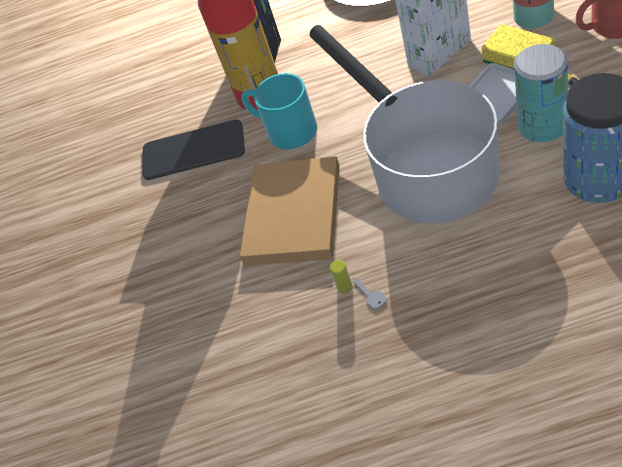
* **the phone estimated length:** 0.16 m
